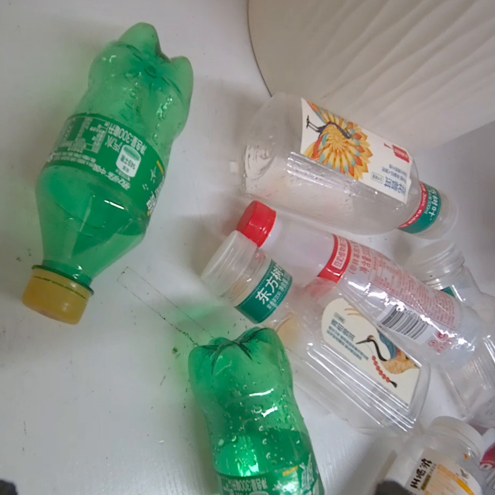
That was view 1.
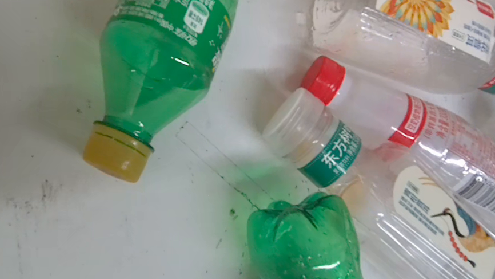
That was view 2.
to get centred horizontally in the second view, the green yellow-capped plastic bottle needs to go right.
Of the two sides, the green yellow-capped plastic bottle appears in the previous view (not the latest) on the left.
